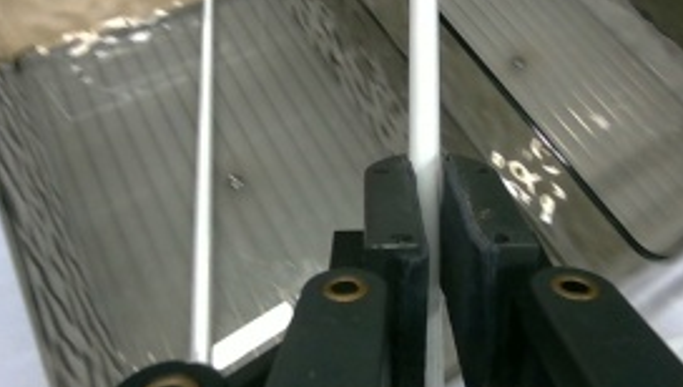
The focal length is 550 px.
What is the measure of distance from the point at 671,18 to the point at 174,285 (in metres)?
0.314

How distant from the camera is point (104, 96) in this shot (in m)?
0.293

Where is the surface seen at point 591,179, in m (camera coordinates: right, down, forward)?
(0.133, -0.007, 0.280)

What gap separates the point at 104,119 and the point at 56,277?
110 millimetres

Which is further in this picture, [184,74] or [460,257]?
[184,74]

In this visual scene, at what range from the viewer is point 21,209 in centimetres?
19.8

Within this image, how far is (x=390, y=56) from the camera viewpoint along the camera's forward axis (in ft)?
0.757

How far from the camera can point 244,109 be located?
29.2cm

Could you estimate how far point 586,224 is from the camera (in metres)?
0.201

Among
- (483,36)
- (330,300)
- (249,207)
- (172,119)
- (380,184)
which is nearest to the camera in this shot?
(330,300)

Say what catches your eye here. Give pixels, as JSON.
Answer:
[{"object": "white chopstick", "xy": [425, 13]}, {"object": "smoky clear bin", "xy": [11, 174]}]

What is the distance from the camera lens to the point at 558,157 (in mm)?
198

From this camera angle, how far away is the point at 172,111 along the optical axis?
0.952 ft

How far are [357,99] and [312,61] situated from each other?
0.135 feet

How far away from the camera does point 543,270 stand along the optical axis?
72mm

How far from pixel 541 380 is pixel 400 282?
22mm

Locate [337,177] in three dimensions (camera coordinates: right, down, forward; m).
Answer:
(-0.001, -0.009, 0.276)

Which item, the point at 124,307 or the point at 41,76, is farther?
the point at 41,76
